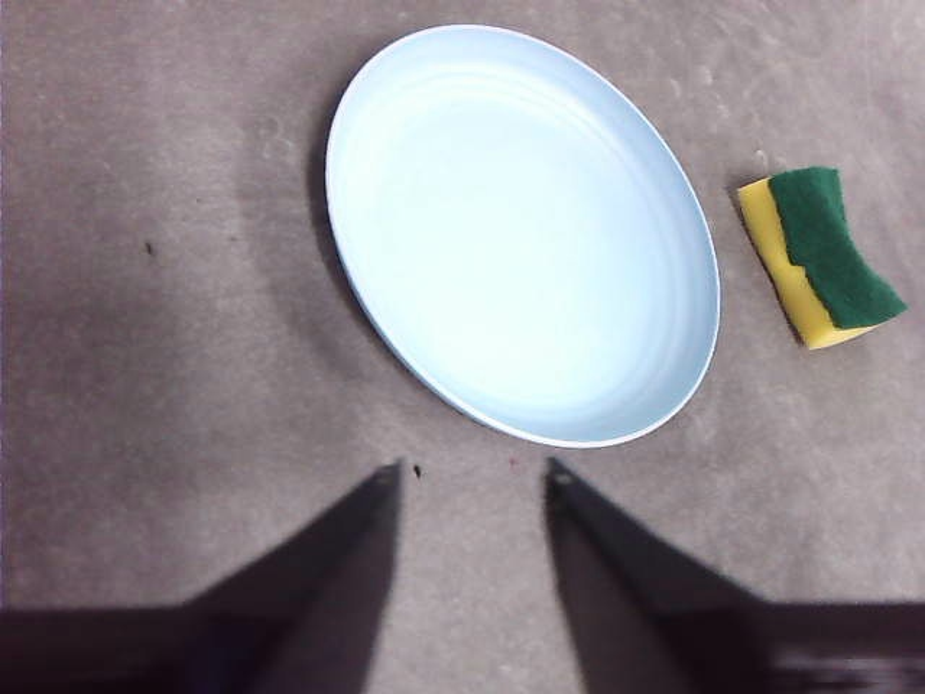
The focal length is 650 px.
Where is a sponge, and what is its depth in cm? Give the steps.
Location: (836, 300)
Endpoints: (777, 175), (859, 335)
Apparent size = √((859 − 777)² + (335 − 175)²) = 180 px
Real size ≈ 10.5 cm
Distance = focal length × real size ÷ apparent size = 650 × 10.5 ÷ 180 = 37.9 cm
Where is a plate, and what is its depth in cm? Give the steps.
Location: (522, 234)
Endpoints: (358, 74), (685, 401)
Apparent size = √((685 − 358)² + (401 − 74)²) = 462 px
Real size ≈ 20.1 cm
Distance = focal length × real size ÷ apparent size = 650 × 20.1 ÷ 462 = 28.3 cm
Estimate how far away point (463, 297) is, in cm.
28.2
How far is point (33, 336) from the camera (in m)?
0.21
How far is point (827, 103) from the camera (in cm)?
50.1
